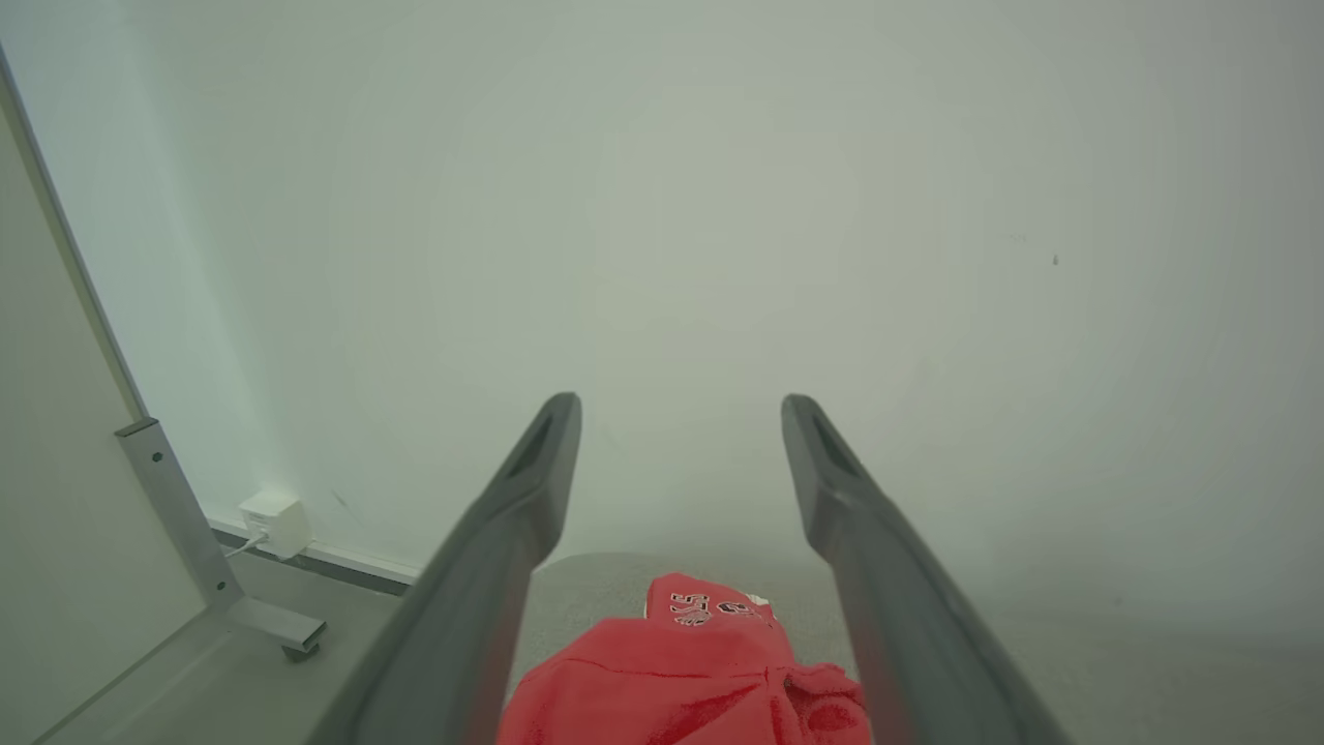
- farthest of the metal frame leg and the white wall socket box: white wall socket box
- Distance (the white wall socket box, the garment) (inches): 34.1
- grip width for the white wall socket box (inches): 3.8
